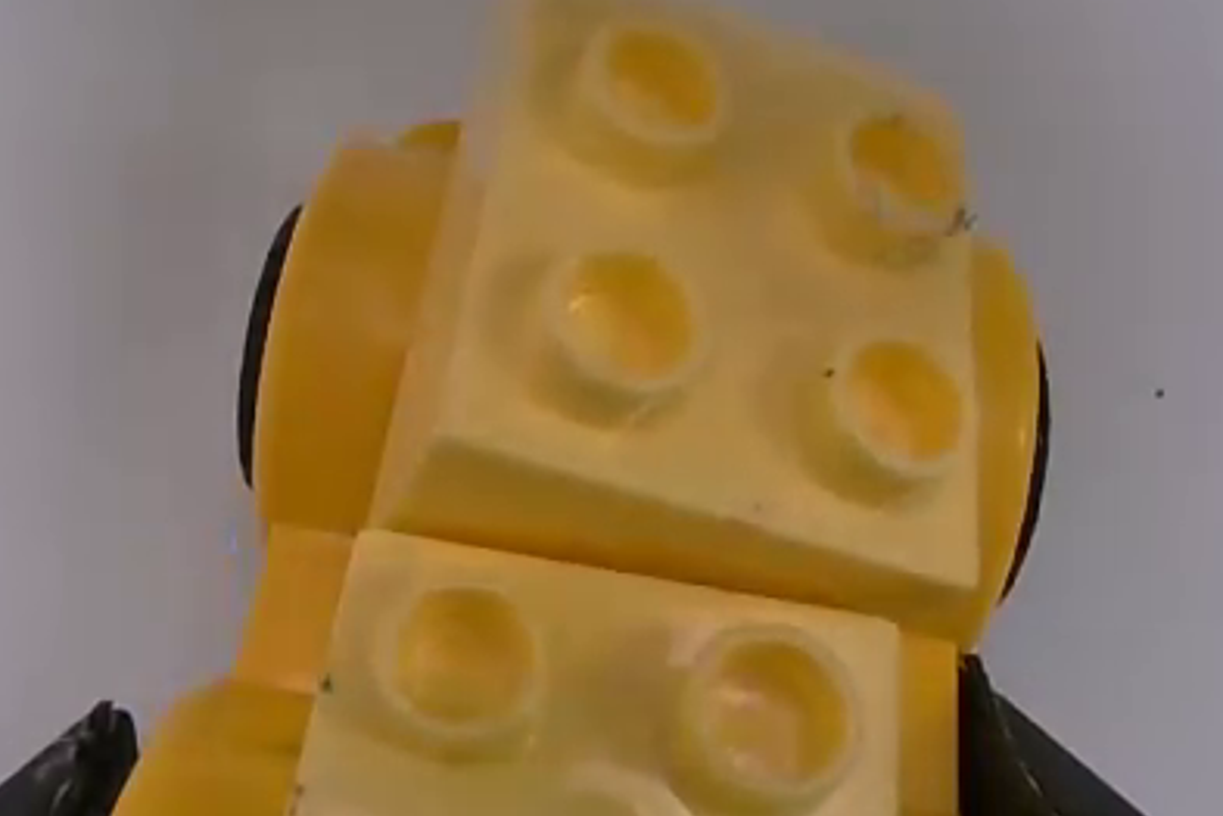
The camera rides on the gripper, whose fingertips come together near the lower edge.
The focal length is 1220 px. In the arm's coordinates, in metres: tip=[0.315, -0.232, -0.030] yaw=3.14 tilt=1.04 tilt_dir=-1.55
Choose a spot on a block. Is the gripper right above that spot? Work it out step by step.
Block: at (595, 805)
Going straight down, the gripper lands at: (499, 777)
Offset right in the picture ≈ 0.006 m
Offset up in the picture ≈ -0.010 m
Picture right, in the arm's axes = (cos(yaw), sin(yaw)) = (cos(3.14), sin(3.14)) = (-1.000, 0.002)
Picture up, in the arm's axes = (-sin(yaw), cos(yaw)) = (-0.002, -1.000)
Move = offset right · picture right + offset up · picture up = 0.006 · (-1.000, 0.002) + (-0.010) · (-0.002, -1.000) = (-0.006, 0.010) m
Goal = tip + move = (0.315, -0.232) + (-0.006, 0.010) = (0.309, -0.222) m
Length of the move = √((-0.006)² + 0.010²) = 0.012 m
Lined up (within 0.02 m)? 0.012 < 0.02, so yes
